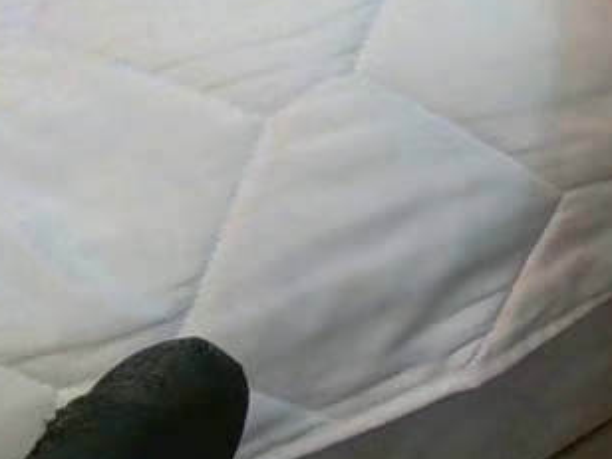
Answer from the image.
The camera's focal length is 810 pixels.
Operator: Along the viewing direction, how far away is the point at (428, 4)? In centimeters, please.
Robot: 27.3 cm
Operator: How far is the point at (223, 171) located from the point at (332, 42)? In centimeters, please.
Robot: 5.6 cm
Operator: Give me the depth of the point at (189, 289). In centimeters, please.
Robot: 25.8 cm
